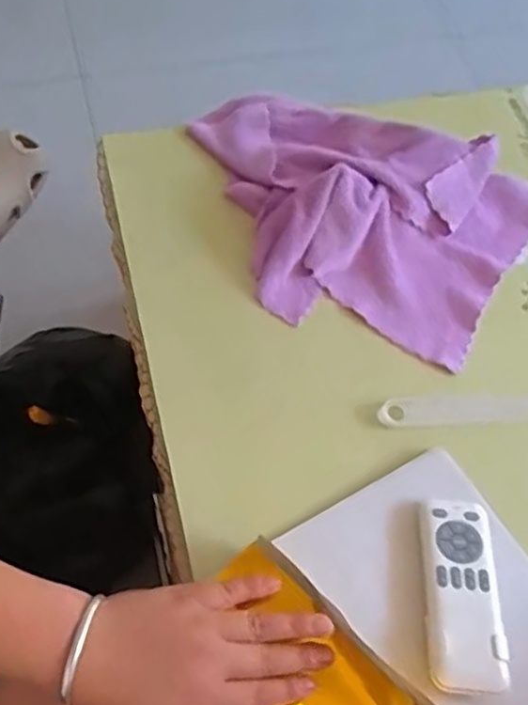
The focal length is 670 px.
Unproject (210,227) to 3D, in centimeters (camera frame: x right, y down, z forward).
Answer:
(-5.2, -10.6, 61.6)

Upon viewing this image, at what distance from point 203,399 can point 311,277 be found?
14.5 cm

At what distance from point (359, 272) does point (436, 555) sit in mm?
247

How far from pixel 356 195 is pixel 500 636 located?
0.352 metres

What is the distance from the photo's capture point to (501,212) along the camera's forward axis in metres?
0.661

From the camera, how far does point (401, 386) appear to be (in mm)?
559

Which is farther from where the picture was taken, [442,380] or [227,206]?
[227,206]

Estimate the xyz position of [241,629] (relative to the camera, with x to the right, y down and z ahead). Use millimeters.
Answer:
(-14, 168, 393)

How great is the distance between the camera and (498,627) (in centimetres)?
44.9

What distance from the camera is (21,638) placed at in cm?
34.6

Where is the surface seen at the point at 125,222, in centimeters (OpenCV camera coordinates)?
(-12.6, -11.2, 60.3)

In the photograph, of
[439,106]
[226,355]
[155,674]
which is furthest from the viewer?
[439,106]

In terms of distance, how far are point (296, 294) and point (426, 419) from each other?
5.68 inches

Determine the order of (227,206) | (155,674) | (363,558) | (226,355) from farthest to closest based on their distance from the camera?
(227,206)
(226,355)
(363,558)
(155,674)

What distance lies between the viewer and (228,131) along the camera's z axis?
2.179 feet

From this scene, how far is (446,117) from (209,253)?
0.938ft

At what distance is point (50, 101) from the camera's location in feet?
4.690

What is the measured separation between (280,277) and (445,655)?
313mm

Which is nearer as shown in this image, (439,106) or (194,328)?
(194,328)

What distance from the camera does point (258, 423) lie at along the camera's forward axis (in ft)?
1.733

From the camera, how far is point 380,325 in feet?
1.936

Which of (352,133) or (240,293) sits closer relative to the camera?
(240,293)

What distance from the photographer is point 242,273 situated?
59.6cm
